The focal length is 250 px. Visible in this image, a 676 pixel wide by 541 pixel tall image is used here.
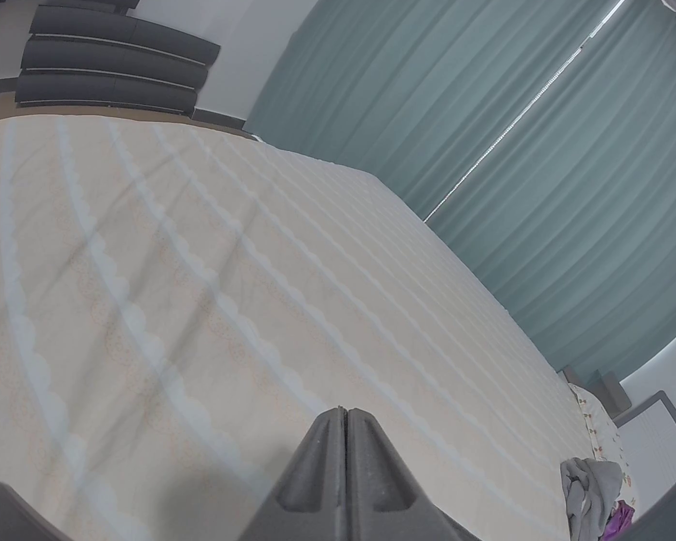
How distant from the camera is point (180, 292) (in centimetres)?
18.9

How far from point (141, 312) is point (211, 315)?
56 millimetres

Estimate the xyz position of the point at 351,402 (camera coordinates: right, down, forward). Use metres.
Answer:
(0.011, 0.122, 0.211)

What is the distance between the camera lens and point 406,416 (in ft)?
0.769

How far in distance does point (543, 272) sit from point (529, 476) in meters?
1.256

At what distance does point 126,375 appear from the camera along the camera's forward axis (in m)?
0.123

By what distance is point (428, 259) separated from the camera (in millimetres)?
694

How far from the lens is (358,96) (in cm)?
136.2

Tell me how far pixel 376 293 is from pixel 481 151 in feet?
4.057

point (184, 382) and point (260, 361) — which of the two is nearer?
point (184, 382)

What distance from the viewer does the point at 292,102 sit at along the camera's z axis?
5.258 feet

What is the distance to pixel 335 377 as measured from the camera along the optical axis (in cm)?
22.3

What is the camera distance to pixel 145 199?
0.763 ft

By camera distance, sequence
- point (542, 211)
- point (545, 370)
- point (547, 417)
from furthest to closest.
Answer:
point (542, 211) → point (545, 370) → point (547, 417)

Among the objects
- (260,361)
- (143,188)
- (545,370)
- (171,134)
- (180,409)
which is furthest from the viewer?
(545,370)

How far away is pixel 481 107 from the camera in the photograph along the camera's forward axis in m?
1.073

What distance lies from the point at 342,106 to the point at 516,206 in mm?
1184

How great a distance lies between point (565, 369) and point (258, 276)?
1.888 meters

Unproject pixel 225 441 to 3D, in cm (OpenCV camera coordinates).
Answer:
(-7.5, 11.0, 13.3)

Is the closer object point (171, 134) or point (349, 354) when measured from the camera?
point (349, 354)

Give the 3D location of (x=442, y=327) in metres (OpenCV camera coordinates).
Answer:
(0.193, 0.104, 0.431)

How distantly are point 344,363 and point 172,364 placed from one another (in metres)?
0.156

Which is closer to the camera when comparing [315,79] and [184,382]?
[184,382]
